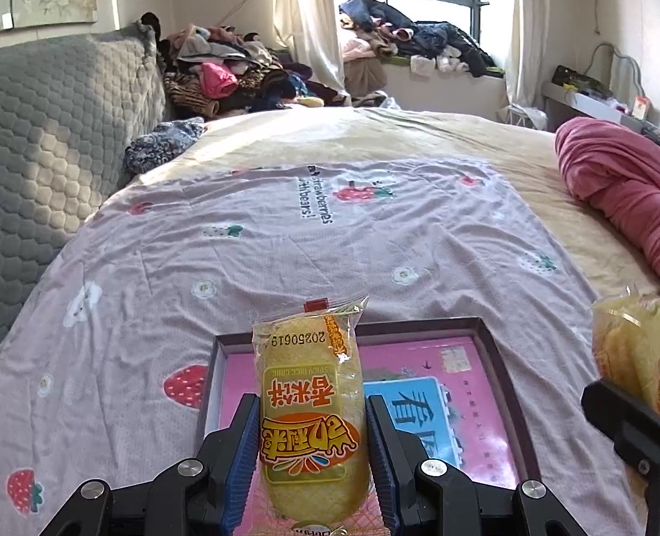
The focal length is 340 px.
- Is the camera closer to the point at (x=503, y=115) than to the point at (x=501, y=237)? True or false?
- false
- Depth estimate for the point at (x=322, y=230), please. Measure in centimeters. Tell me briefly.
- The camera is separated from the point at (x=322, y=230) by 53.9 cm.
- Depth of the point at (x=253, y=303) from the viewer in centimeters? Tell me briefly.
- Looking through the camera, the point at (x=253, y=303) is about 41.5 cm away.
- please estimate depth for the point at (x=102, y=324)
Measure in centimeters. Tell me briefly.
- The point at (x=102, y=324) is at a depth of 39.4 cm.
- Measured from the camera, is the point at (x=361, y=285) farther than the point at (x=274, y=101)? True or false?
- false
